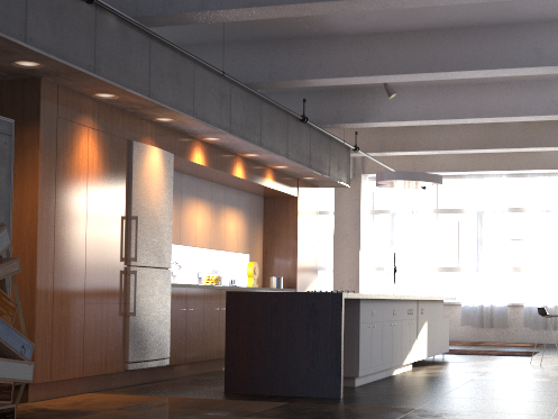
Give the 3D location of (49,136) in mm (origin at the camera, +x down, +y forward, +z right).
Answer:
(-616, 8564, -1949)

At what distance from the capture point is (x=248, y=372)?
9.23 metres

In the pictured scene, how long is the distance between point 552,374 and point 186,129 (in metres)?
5.47

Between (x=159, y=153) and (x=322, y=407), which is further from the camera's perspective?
(x=159, y=153)

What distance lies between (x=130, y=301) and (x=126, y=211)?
34.9 inches

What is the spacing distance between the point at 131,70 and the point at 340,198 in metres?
11.8

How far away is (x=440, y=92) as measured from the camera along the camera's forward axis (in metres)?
14.2

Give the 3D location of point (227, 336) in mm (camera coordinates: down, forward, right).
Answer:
(1197, 9333, -486)

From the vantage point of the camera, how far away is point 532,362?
48.3 feet

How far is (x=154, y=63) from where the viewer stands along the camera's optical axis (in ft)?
30.8

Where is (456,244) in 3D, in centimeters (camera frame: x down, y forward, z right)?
(79, 2252, 403)

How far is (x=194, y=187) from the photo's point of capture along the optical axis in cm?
1278

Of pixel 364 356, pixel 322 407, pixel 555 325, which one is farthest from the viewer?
pixel 555 325

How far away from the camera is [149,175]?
10199mm

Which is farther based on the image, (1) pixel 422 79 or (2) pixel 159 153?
(1) pixel 422 79

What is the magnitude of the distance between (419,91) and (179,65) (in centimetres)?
533

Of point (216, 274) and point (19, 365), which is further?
point (216, 274)

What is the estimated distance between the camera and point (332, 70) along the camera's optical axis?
11.7 meters

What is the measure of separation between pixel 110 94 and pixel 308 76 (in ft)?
10.8

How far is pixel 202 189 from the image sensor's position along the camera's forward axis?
13.0 metres

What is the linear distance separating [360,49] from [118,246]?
384cm

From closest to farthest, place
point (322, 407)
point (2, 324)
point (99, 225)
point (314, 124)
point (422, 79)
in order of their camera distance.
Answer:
point (2, 324) < point (322, 407) < point (99, 225) < point (422, 79) < point (314, 124)

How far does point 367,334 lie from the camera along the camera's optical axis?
10.4m
